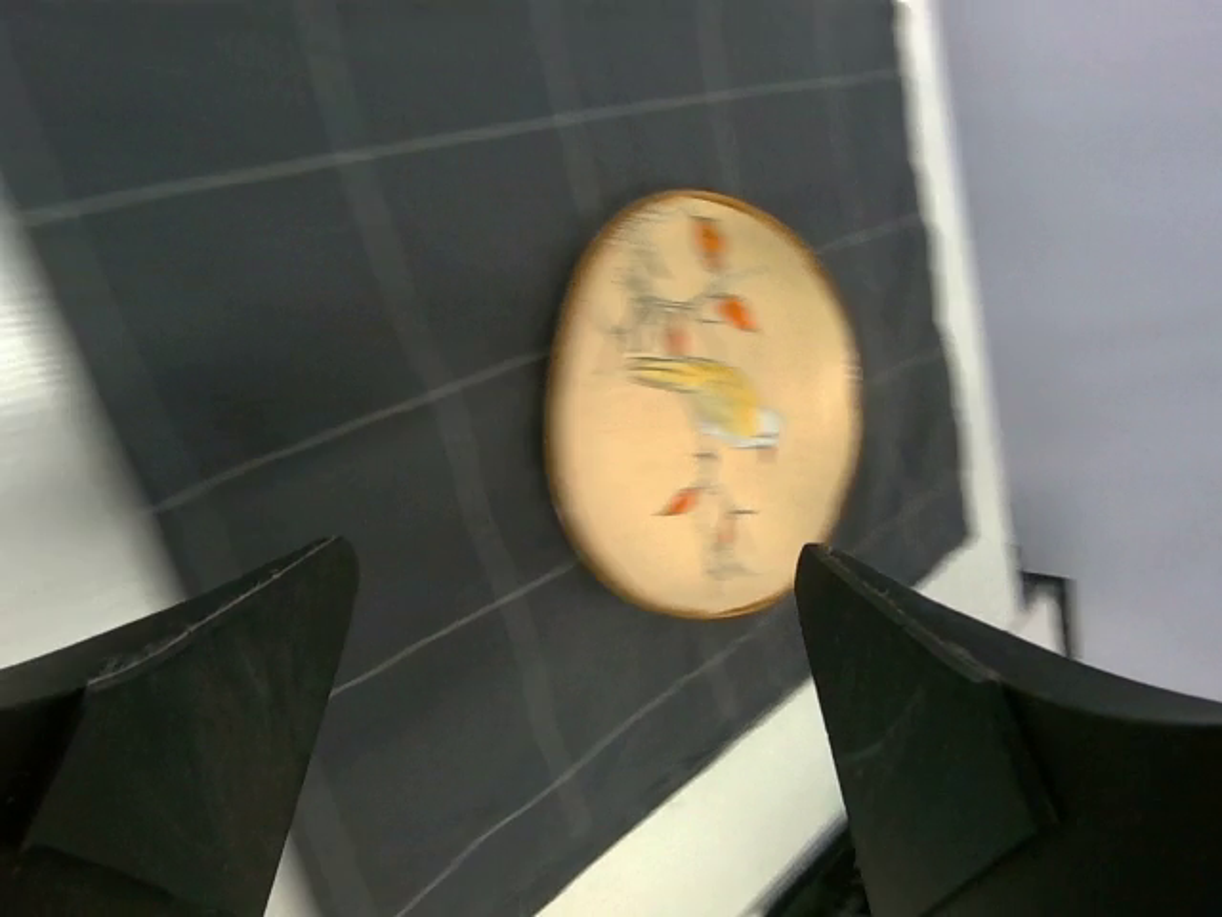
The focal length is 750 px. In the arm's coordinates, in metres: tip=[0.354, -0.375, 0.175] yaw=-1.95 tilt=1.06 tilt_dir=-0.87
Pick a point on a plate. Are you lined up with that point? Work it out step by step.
Plate: pixel (705, 402)
Going straight down, the gripper lands at: (324, 517)
Offset right in the picture ≈ 0.179 m
Offset up in the picture ≈ 0.049 m
Picture right, in the arm's axes = (cos(yaw), sin(yaw)) = (cos(-1.95), sin(-1.95)) = (-0.370, -0.929)
Picture up, in the arm's axes = (-sin(yaw), cos(yaw)) = (0.929, -0.370)
Move = offset right * picture right + offset up * picture up = 0.179 * (-0.370, -0.929) + 0.049 * (0.929, -0.370) = (-0.021, -0.184) m
Goal = tip + move = (0.354, -0.375) + (-0.021, -0.184) = (0.333, -0.559) m
Length of the move = sqrt((-0.021)^2 + (-0.184)^2) = 0.185 m
Lined up (within 0.02 m)? 0.185 >= 0.02, so no
